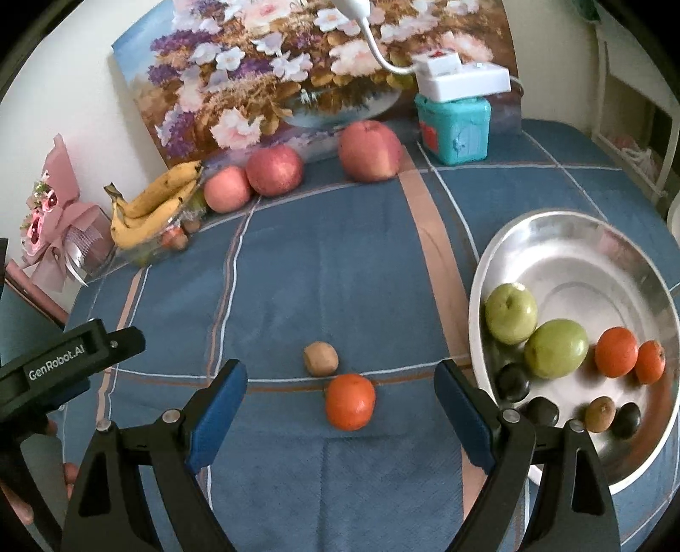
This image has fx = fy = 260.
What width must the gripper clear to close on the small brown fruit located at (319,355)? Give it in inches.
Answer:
0.9 in
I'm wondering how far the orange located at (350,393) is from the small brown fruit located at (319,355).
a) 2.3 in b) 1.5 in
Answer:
b) 1.5 in
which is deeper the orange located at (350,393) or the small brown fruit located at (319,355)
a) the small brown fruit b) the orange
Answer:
a) the small brown fruit
